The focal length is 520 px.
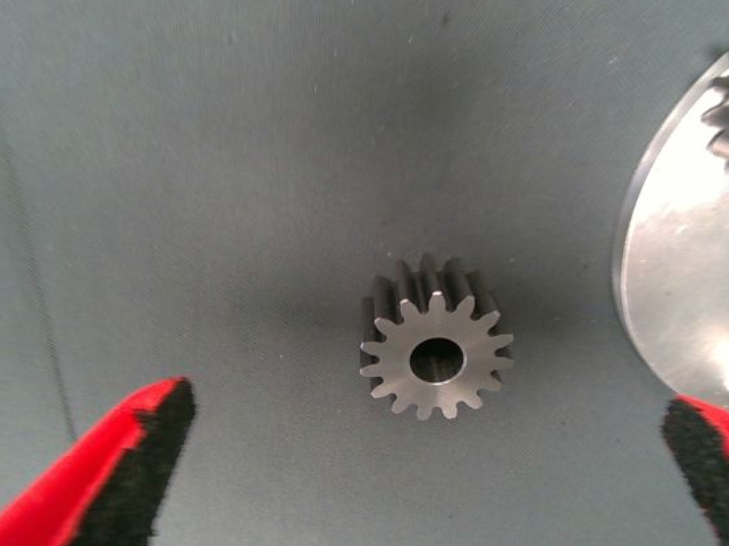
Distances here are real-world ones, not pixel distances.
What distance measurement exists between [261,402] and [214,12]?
11.7 centimetres

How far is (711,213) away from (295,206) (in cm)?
11.5

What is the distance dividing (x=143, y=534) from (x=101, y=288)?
9.8 centimetres

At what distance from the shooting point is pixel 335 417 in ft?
0.581

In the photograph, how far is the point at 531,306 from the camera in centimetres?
15.7

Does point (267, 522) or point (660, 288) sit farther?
point (267, 522)

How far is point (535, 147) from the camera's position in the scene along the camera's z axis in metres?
0.137

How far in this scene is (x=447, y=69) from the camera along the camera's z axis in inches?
5.08

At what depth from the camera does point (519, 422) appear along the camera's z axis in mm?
178

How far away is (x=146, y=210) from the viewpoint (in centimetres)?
14.5

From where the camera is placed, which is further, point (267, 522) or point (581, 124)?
point (267, 522)

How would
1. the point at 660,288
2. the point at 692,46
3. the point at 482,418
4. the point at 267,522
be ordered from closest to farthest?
the point at 692,46
the point at 660,288
the point at 482,418
the point at 267,522

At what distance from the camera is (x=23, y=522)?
0.203ft

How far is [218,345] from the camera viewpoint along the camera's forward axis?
0.538 feet

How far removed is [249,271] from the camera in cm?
15.3

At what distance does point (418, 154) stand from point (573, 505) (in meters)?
0.152

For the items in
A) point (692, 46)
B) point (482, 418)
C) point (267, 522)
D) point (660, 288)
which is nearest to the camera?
point (692, 46)

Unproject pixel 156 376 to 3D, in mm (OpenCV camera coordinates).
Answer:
(-68, 34, 169)

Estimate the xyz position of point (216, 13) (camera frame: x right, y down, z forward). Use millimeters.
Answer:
(-35, -62, 124)

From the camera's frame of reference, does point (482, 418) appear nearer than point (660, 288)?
No

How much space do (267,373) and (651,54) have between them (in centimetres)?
14.2

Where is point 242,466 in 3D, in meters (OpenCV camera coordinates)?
(-0.044, 0.070, 0.187)
